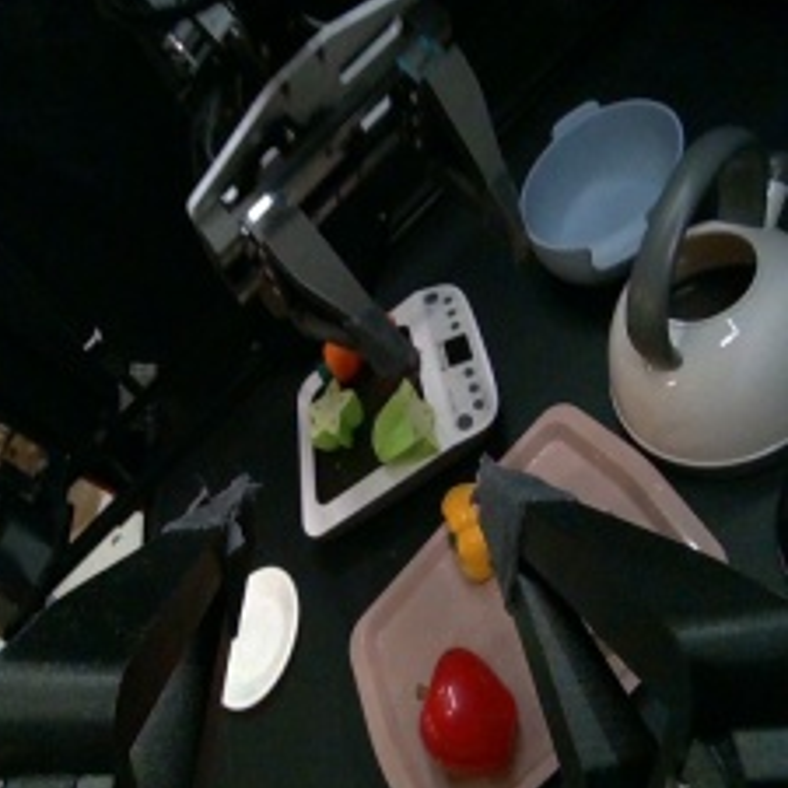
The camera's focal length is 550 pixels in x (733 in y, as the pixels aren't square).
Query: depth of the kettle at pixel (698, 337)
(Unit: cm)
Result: 31.7 centimeters
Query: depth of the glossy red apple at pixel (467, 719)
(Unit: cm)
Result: 31.6 centimeters
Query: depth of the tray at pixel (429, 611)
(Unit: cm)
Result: 41.9 centimeters
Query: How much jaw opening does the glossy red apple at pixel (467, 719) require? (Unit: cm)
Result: 5.5 centimeters
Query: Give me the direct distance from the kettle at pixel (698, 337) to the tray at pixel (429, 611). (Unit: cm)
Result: 22.6 centimeters
